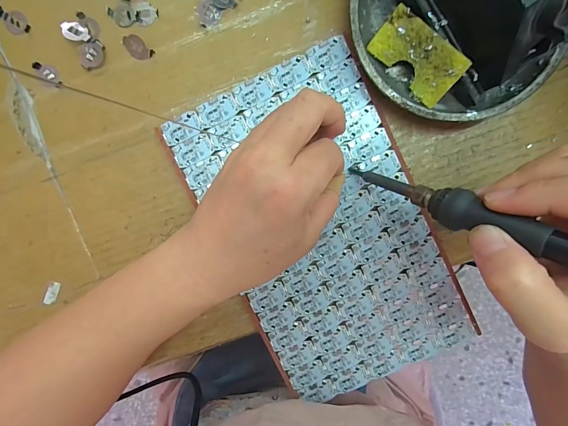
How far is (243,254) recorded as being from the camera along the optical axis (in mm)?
170

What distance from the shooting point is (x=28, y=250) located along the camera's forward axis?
0.25 meters

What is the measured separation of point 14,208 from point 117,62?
0.14m

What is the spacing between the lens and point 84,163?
0.797 feet

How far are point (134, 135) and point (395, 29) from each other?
0.662 ft

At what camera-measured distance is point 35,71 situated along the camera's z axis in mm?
236

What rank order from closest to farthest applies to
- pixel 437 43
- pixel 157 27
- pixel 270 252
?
pixel 270 252 < pixel 437 43 < pixel 157 27

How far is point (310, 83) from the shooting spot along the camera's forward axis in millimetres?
229

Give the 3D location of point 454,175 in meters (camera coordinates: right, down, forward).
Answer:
(0.131, -0.029, 0.240)

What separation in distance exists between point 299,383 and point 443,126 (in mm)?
231

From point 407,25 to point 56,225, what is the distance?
0.979ft

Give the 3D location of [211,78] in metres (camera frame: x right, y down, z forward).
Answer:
(-0.055, -0.101, 0.236)

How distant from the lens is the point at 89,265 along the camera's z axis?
0.825 ft

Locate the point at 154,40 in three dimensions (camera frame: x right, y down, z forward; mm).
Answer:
(-95, -126, 229)

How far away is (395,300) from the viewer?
24.5cm

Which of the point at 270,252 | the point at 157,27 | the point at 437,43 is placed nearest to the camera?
the point at 270,252

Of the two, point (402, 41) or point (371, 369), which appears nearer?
point (402, 41)

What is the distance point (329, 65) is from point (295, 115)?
0.294 ft

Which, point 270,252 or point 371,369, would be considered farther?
point 371,369

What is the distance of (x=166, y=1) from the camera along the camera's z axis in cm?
22.9

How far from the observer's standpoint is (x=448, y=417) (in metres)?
1.15

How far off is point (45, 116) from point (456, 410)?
142.7 centimetres

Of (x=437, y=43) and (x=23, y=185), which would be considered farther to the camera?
(x=23, y=185)
